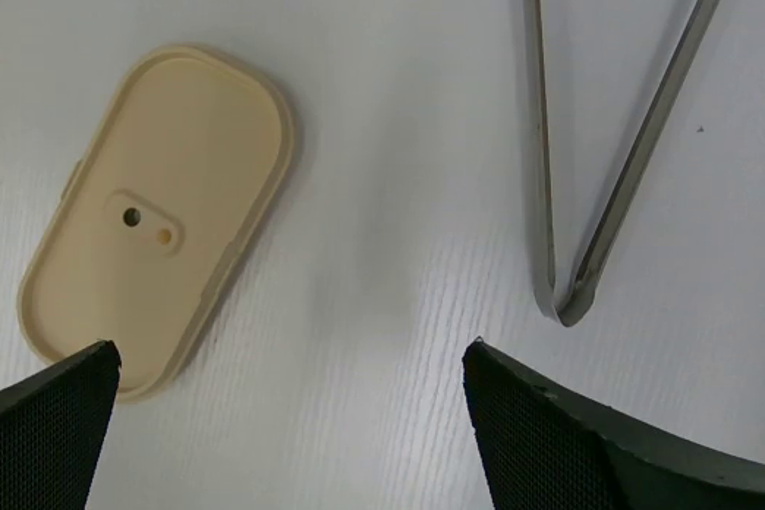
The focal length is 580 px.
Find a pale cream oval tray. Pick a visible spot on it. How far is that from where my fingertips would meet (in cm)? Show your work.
Where the fingertips would meet: at (287, 352), depth ~ 14.9 cm
Pale cream oval tray: at (176, 180), depth ~ 29.4 cm
Forward = object depth - fingertip depth = 29.4 - 14.9 = 14.5 cm
Right of the fingertips ~ -6.0 cm
Down from the fingertips ~ -6.8 cm
Distance = sqrt(forward**2 + right**2 + down**2) = sqrt(14.5**2 + (-6.0)**2 + (-6.8)**2) = 17.1 cm
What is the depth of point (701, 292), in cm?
27.6
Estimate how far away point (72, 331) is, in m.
0.305
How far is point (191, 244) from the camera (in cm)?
29.3
